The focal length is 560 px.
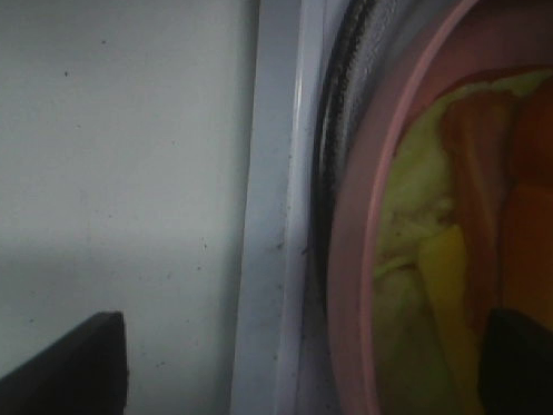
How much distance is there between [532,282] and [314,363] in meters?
0.068

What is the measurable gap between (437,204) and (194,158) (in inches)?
3.49

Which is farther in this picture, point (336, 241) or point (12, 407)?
point (336, 241)

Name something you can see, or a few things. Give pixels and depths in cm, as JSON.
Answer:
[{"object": "round pink plate", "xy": [349, 328], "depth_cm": 13.5}, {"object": "sandwich", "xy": [473, 294], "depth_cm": 15.9}]

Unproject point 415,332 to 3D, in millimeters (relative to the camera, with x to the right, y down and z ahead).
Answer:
(40, 35, 156)

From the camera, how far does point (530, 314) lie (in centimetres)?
15.2

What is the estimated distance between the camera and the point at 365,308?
12.9cm

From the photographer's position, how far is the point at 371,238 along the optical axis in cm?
13.1

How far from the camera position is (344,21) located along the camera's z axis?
16.9 centimetres

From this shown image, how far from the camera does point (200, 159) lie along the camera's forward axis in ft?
0.663

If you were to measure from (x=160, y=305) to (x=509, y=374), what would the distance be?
0.126m

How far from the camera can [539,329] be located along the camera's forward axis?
0.104 m

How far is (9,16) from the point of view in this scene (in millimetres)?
171

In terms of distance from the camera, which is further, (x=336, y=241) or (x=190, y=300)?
(x=190, y=300)

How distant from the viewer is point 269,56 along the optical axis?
18.2 cm

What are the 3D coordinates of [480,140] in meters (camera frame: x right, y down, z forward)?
(0.059, -0.019, 0.160)

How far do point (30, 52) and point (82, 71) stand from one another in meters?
0.015

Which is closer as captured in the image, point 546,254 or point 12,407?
point 12,407
